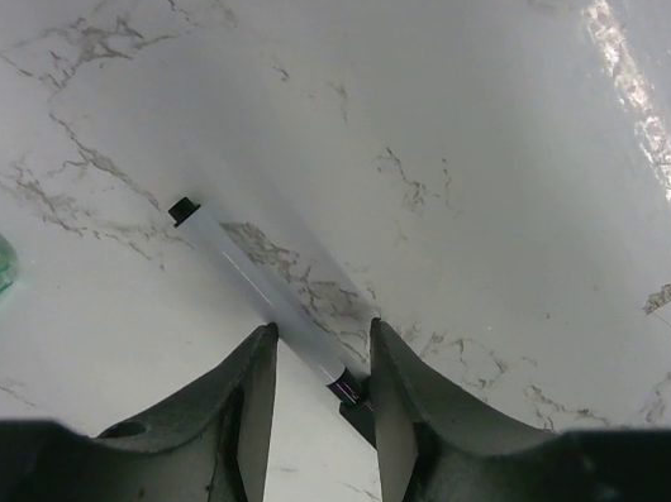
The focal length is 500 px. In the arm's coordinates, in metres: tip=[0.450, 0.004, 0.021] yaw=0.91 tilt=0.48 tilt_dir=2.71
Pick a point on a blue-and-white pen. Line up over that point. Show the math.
Blue-and-white pen: at (267, 295)
Where the gripper would land: (325, 320)
Error right in the image ≈ -0.018 m
Error up in the image ≈ 0.008 m
Image right, in the arm's axes = (cos(yaw), sin(yaw)) = (cos(0.91), sin(0.91)) = (0.614, 0.790)
Image up, in the arm's axes = (-sin(yaw), cos(yaw)) = (-0.790, 0.614)
Move = error right × image right + error up × image up = -0.018 × (0.614, 0.790) + 0.008 × (-0.790, 0.614) = (-0.017, -0.009) m
Target = tip + move = (0.450, 0.004) + (-0.017, -0.009) = (0.433, -0.005) m
Distance to move = √((-0.017)² + (-0.009)²) = 0.019 m
Already lined up (within 0.02 m)? 0.019 < 0.02, so yes
